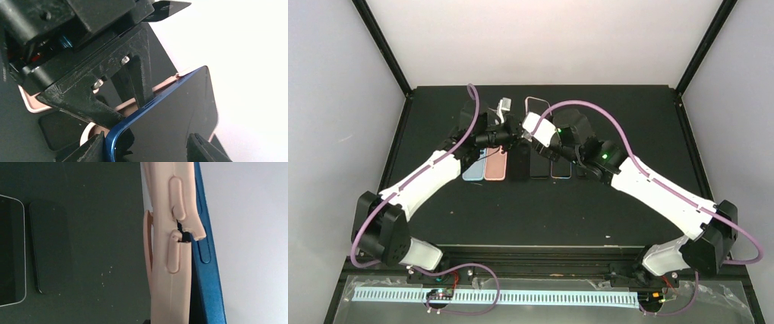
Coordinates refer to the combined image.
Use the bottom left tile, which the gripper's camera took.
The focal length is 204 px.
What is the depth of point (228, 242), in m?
0.671
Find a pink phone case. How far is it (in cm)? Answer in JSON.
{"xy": [170, 288], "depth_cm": 5.9}
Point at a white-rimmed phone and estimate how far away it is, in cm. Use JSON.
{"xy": [10, 252], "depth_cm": 27.5}
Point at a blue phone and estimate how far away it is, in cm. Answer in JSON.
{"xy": [208, 288], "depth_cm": 6.5}
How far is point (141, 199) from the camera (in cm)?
67.9
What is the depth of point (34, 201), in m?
0.317
